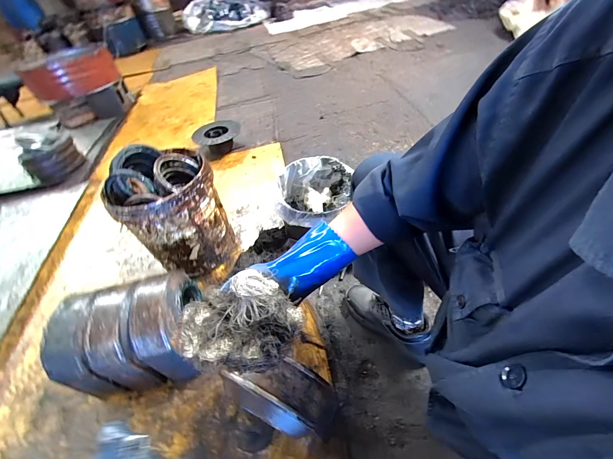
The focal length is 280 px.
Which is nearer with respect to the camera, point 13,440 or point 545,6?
point 13,440

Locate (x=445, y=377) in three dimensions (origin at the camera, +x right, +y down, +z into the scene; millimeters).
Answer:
(148, 158, 303)

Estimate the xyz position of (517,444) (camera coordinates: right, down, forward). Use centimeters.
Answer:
(17.5, 17.8, 23.5)

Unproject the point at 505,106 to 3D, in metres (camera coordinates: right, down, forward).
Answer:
(0.166, -0.103, 0.237)

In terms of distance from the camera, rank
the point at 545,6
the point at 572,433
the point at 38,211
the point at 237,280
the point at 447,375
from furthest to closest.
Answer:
the point at 545,6 > the point at 38,211 > the point at 237,280 > the point at 447,375 > the point at 572,433

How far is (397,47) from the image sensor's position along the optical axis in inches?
88.35

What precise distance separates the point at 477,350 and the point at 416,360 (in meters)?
0.456

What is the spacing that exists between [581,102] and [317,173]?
857 millimetres

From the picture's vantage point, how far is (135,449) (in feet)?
0.810

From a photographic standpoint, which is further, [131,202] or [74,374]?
[131,202]

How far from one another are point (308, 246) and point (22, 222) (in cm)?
147.5

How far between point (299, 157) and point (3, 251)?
1271 mm

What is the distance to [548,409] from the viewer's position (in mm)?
193

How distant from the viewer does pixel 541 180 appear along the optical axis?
22.6cm

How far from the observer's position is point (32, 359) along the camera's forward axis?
0.817 meters

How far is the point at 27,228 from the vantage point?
119.0 centimetres

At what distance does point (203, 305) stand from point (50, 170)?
156.2 cm

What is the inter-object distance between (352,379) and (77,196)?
54.49 inches

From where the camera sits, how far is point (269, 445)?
2.035 ft

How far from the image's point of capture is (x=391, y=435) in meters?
0.602

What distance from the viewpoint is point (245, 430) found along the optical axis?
2.120 feet

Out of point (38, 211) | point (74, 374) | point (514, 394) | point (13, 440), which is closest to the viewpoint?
point (514, 394)
